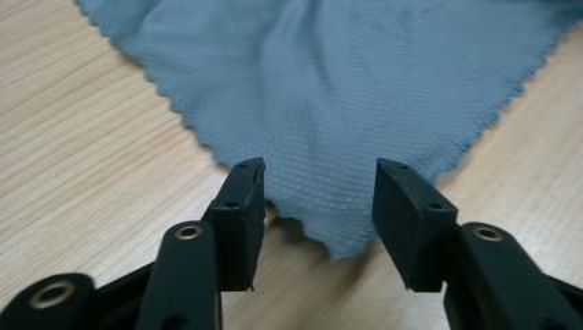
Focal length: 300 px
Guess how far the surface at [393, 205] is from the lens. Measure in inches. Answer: approximately 3.2 inches
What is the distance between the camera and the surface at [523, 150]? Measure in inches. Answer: approximately 5.0 inches
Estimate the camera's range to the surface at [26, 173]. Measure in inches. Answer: approximately 5.0 inches
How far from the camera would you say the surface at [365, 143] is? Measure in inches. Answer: approximately 4.5 inches
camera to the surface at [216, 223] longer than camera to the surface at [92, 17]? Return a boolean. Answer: false
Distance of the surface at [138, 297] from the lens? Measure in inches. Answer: approximately 2.4 inches
